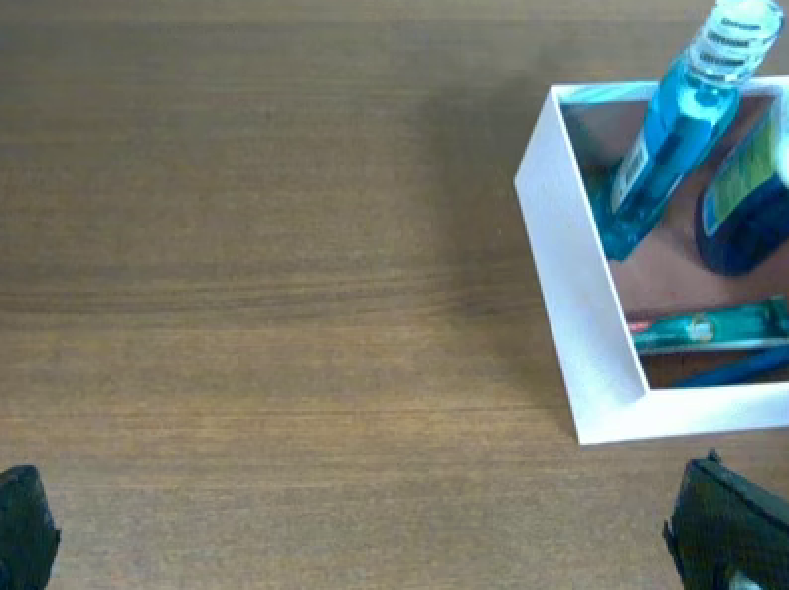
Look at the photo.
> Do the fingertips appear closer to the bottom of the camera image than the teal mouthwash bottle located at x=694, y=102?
yes
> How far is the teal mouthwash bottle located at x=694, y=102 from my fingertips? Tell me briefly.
roughly 30.2 cm
